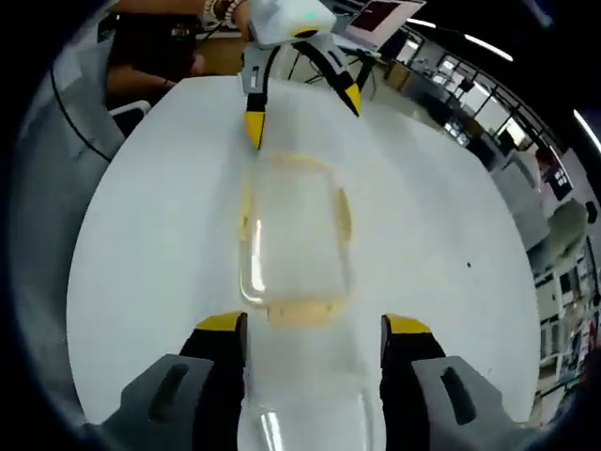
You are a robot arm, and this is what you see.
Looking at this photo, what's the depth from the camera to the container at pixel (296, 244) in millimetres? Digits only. 196
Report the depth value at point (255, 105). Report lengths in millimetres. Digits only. 186
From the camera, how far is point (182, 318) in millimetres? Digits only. 134
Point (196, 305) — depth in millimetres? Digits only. 143
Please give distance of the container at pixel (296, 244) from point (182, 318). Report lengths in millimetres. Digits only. 130
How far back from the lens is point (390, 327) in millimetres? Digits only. 85
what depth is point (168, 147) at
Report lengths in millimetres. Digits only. 216
